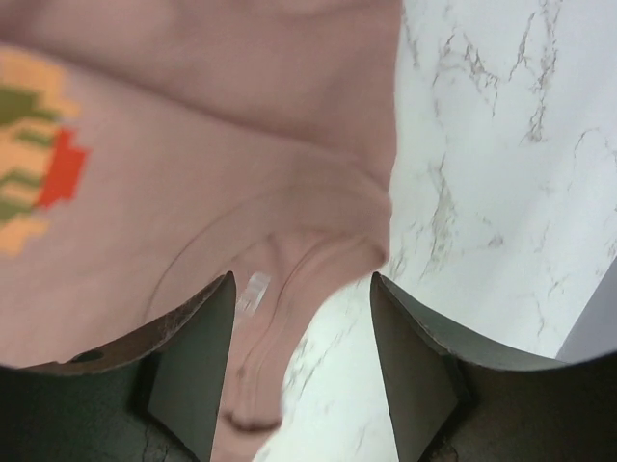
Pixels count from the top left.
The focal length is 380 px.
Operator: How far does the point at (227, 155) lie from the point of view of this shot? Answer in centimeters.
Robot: 19.3 centimeters
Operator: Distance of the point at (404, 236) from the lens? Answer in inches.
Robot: 9.2 inches
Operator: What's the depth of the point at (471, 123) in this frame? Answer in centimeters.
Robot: 22.4 centimeters
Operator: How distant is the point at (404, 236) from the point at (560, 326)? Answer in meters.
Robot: 0.169 meters
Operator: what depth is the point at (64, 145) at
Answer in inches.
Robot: 6.8 inches
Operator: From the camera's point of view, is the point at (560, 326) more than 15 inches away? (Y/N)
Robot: N
